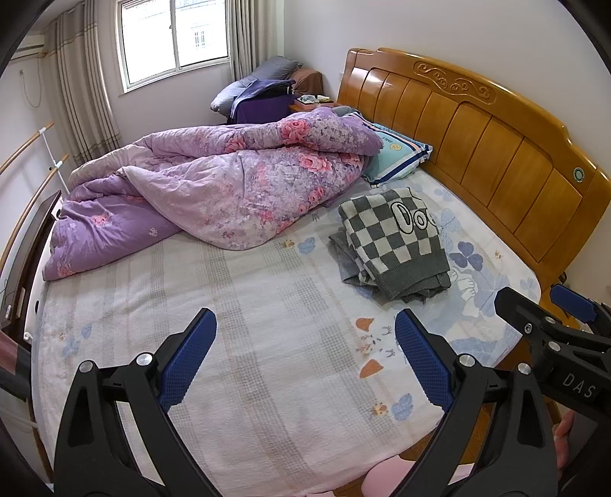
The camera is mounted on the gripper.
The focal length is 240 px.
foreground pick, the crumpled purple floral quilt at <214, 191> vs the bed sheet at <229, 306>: the bed sheet
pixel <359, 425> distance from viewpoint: 0.365 m
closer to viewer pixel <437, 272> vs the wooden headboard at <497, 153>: pixel <437, 272>
